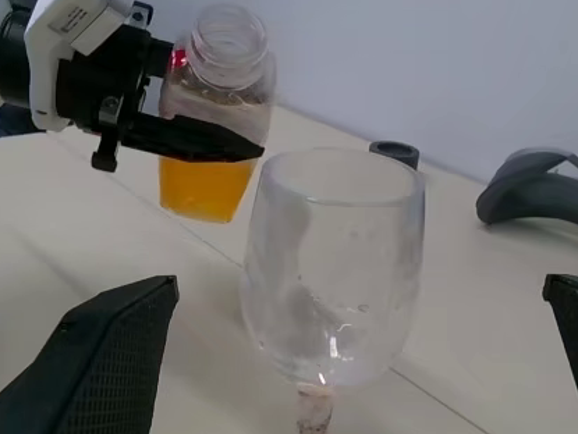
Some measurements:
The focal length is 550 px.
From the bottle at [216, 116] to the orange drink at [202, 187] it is 0.049 metres.
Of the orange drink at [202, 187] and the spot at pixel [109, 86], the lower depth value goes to the spot at pixel [109, 86].
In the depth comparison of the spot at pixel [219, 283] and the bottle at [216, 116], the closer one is the bottle at [216, 116].
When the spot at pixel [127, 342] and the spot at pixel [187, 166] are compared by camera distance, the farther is the spot at pixel [187, 166].
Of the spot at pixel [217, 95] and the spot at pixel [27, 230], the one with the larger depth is the spot at pixel [27, 230].
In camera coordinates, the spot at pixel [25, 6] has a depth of 0.285 metres.
